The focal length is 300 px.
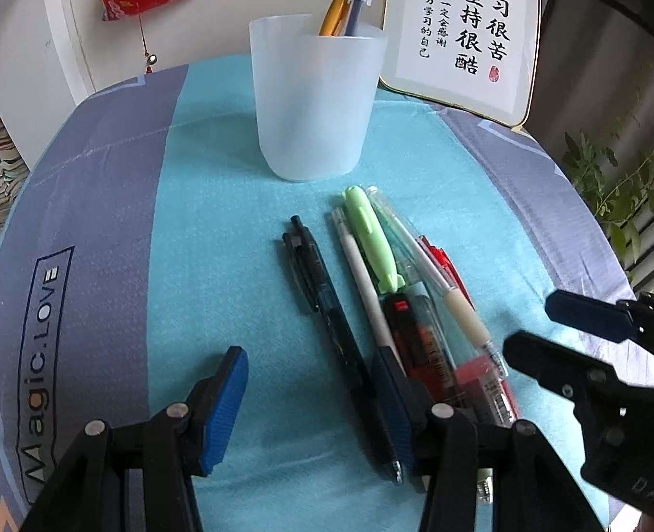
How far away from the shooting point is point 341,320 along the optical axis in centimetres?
13.2

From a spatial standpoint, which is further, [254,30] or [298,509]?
[254,30]

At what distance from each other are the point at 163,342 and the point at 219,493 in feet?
0.24

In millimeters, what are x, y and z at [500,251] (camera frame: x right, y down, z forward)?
(114, -10, 170)

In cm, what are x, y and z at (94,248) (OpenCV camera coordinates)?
(-14.4, -1.3, 14.1)

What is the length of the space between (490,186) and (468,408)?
0.17 meters

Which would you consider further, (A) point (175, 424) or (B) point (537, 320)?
(B) point (537, 320)

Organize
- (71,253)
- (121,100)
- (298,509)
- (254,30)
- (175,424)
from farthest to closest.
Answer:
(121,100) > (71,253) > (254,30) > (298,509) > (175,424)

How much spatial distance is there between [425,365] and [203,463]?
3.80 inches

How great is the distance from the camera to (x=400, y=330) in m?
0.13

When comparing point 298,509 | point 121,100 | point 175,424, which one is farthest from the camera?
point 121,100

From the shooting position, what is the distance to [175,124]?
0.21 meters

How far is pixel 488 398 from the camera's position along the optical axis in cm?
10.2

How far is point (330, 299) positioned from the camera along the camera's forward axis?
136mm

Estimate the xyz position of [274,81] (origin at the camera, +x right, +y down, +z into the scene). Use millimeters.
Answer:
(-25, -94, 127)

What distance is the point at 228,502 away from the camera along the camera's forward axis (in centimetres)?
8.6

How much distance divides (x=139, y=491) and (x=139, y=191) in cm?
18.0

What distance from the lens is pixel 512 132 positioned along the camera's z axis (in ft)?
0.90

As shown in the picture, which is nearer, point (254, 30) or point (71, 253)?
point (254, 30)

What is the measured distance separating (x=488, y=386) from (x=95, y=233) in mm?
235

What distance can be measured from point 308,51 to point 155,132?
171 millimetres

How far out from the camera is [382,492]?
0.10m

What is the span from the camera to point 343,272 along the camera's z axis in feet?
0.49
